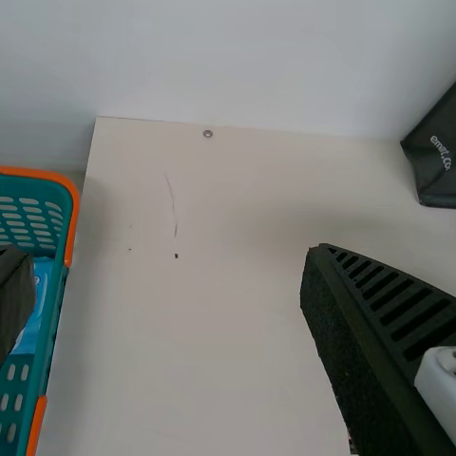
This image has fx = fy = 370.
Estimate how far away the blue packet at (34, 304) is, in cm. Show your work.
Real span ≈ 13.5 cm
Edge pixels: (22, 353), (46, 258)
Apparent span = √((46 − 22)² + (353 − 258)²) = 98 px
Distance = focal length × real span ÷ apparent span = 370 × 13.5 ÷ 98 = 51.0 cm
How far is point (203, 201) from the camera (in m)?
0.504
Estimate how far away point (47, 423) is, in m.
0.360
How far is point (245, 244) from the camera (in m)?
0.478
